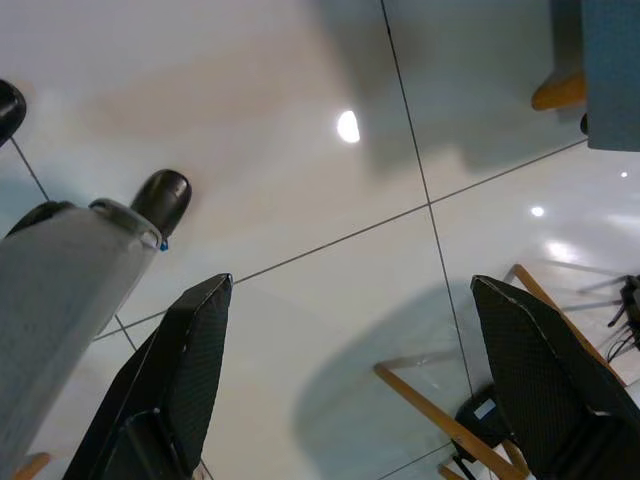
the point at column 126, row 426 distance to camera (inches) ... 2.5
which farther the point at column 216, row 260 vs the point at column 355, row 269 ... point at column 355, row 269
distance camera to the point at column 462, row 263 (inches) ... 31.9
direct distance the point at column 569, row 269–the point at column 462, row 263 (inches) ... 10.9
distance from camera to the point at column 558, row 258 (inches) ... 34.4
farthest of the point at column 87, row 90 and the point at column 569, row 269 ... point at column 569, row 269
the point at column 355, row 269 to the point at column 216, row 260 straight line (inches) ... 10.2
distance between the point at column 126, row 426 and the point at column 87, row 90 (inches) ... 23.9
